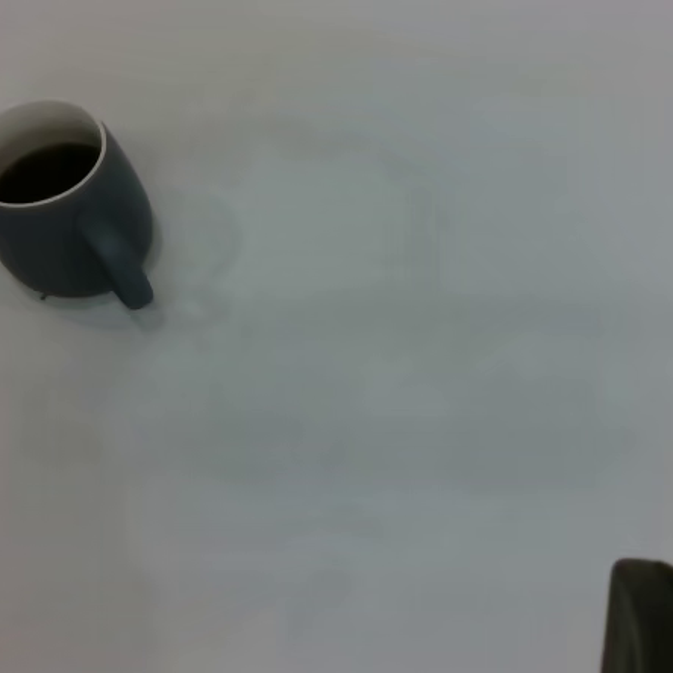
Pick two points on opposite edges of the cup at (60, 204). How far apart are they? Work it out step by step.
Real size ≈ 11.5 cm
Endpoints: (12, 108), (104, 291)
Size in the image = √((104 - 12)² + (291 - 108)²) = 205 px
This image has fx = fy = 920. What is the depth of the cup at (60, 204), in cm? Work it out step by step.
Depth = focal length × real size / size in the image = 920 × 11.5 / 205 = 51.6 cm
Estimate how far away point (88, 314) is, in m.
0.564
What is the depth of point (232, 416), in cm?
53.0
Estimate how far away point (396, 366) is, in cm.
54.5
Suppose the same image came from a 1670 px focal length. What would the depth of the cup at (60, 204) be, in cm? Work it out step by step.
Depth = focal length × real size / size in the image = 1670 × 11.5 / 205 = 93.7 cm
